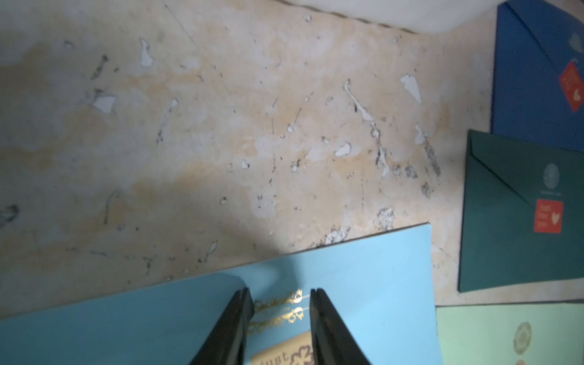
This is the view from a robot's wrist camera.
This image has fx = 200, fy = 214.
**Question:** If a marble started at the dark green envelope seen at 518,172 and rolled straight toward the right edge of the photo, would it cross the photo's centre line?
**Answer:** no

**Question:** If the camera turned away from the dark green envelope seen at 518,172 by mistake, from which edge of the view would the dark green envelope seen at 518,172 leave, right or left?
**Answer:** right

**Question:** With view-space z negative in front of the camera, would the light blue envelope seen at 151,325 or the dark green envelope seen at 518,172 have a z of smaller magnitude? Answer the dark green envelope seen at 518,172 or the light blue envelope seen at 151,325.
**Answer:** the light blue envelope

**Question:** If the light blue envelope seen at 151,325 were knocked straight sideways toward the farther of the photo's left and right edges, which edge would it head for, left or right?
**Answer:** right

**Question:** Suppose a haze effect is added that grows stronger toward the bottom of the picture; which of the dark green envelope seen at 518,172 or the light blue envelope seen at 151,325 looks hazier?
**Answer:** the light blue envelope

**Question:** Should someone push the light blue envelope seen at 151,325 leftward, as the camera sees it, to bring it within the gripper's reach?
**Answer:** no

